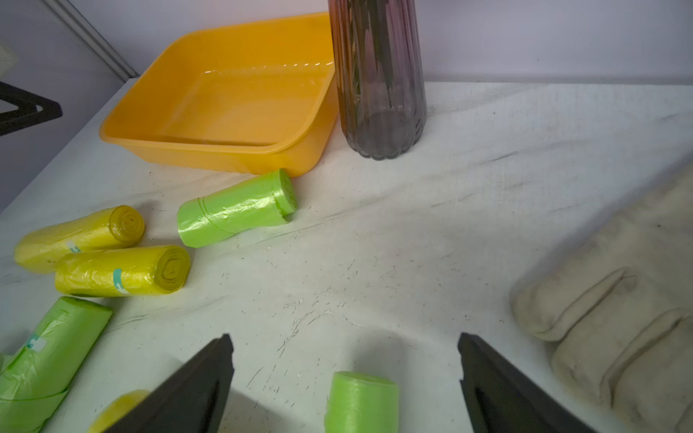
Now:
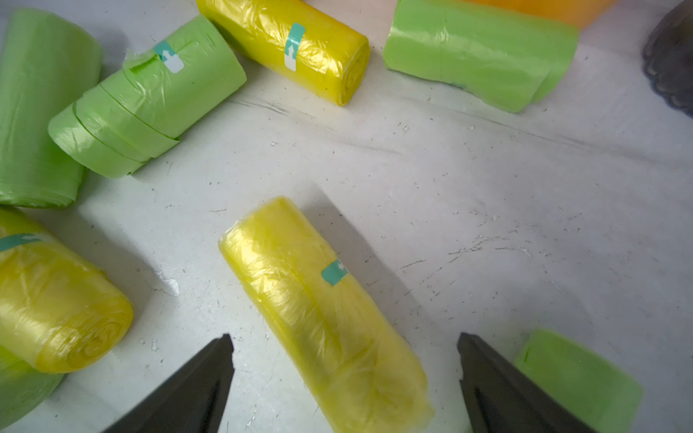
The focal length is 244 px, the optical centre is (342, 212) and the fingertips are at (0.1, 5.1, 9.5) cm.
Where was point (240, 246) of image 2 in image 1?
out of view
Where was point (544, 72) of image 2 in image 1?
[272, 201]
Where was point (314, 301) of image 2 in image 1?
out of view
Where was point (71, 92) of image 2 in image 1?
out of view
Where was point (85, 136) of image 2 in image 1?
out of view
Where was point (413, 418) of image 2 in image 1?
out of view
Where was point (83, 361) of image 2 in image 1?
out of view
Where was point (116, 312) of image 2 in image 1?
out of view
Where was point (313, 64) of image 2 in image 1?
[133, 285]
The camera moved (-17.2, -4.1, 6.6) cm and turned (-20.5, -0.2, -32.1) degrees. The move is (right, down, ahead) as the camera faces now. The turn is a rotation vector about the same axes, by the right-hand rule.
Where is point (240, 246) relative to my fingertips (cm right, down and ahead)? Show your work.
In image 1: out of view, so can't triangulate
Depth: about 13.9 cm
Right of the camera = (x - centre x) * depth / focal length = (240 - 342) * 13.9 / 244 = -5.8 cm
Down from the camera = (y - centre y) * depth / focal length = (246 - 212) * 13.9 / 244 = 1.9 cm
From the fingertips = (right, down, depth) - fingertips = (-5.8, 1.9, 13.9) - (0.1, 5.1, 9.5) = (-5.9, -3.2, 4.4) cm
Between the fingers? no
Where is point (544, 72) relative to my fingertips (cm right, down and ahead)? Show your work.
In image 1: (272, 201)
Lens distortion: small
With the camera's turn undone = (272, 201) rotated by (20.5, 0.2, 32.1) degrees = (309, 72)
Shift in x = 309 - 544 = -235 px
Pixels from centre = 309 - 342 = -33 px
Depth = (focal length * move right - pixels from centre * move ahead) / shift = (244 * (-17.2) - (-33) * 6.6) / (-235) = (-4196.8 - (-217.8)) / (-235) = -3979 / (-235) = 16.9 cm
Right of the camera: about 14.1 cm
Down from the camera: about -9.1 cm
From the fingertips = (right, down, depth) - fingertips = (14.1, -9.1, 16.9) - (0.1, 5.1, 9.5) = (14.0, -14.2, 7.4) cm
Between the fingers? no
